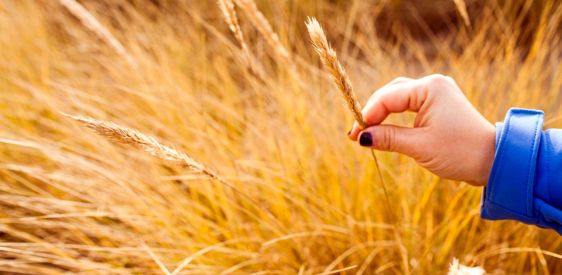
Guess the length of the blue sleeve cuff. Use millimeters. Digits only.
125
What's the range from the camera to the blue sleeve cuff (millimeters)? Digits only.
534
